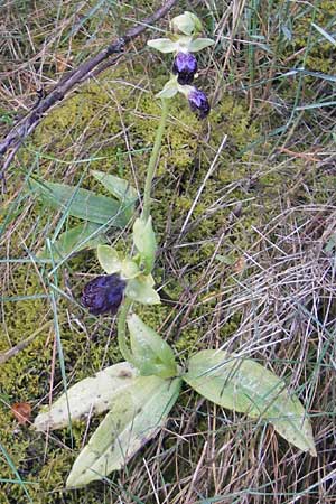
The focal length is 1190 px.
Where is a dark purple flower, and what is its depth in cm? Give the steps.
Location: (103, 294)
Opposite edges: (85, 307), (123, 280)
Span in pixels = sqrt((123 - 85)**2 + (307 - 280)**2) = 47 px
Physical span ~ 1.9 cm
Distance from the camera = focal length * physical span / span in pixels = 1190 * 1.9 / 47 = 48.1 cm
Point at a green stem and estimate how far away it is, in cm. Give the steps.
Location: (145, 216)
Opposite edges: (122, 355), (165, 100)
Span in pixels = sqrt((165 - 122)**2 + (355 - 100)**2) = 259 px
Physical span ~ 11.3 cm
Distance from the camera = focal length * physical span / span in pixels = 1190 * 11.3 / 259 = 51.9 cm
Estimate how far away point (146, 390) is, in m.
0.526
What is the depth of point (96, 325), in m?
0.544
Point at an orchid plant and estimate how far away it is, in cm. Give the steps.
Location: (142, 345)
Opposite edges: (122, 466), (173, 19)
Span in pixels = sqrt((173 - 122)**2 + (466 - 19)**2) = 450 px
Physical span ~ 19.6 cm
Distance from the camera = focal length * physical span / span in pixels = 1190 * 19.6 / 450 = 51.8 cm
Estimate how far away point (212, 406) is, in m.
0.521
